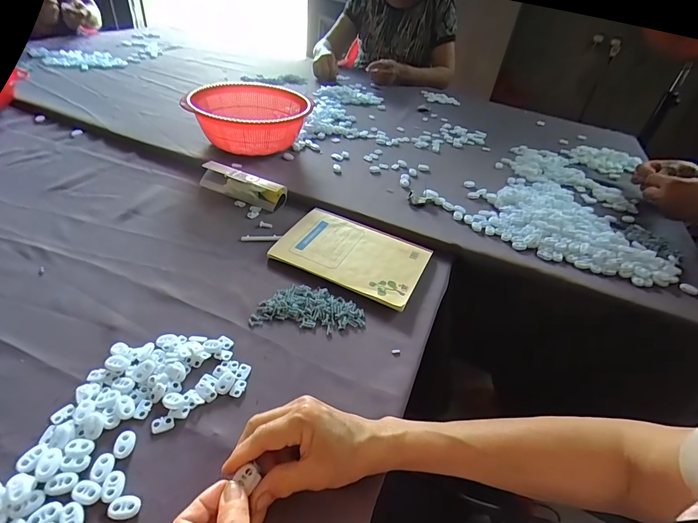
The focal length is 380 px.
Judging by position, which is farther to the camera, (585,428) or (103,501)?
(585,428)

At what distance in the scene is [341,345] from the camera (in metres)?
0.445

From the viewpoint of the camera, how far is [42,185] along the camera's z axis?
64.0cm

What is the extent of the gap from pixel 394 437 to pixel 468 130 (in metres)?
0.918

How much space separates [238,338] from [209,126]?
17.31 inches

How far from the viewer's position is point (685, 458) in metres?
0.265

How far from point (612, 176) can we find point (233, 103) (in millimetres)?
920

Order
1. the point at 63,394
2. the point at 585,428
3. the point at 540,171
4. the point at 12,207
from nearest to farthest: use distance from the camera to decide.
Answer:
the point at 585,428 → the point at 63,394 → the point at 12,207 → the point at 540,171

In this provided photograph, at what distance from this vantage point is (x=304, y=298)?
0.488 m

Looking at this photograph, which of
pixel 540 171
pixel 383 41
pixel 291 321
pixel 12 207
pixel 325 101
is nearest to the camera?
pixel 291 321

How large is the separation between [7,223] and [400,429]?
0.629 meters

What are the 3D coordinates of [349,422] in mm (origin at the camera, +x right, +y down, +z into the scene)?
(1, 135, 317)

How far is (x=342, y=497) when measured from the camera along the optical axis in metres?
0.309

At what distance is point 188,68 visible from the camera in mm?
1262

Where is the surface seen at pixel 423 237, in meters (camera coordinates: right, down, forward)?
(0.123, -0.040, 0.619)

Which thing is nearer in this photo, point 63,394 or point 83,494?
point 83,494

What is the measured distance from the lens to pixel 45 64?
1.101 m

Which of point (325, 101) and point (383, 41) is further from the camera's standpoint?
point (383, 41)

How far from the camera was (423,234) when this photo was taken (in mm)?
623

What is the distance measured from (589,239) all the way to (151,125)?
0.907 m

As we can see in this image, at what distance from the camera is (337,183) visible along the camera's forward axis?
73.7cm

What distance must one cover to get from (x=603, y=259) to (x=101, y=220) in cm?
78.5

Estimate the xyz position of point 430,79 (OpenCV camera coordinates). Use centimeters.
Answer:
(32.2, -72.3, 149.7)
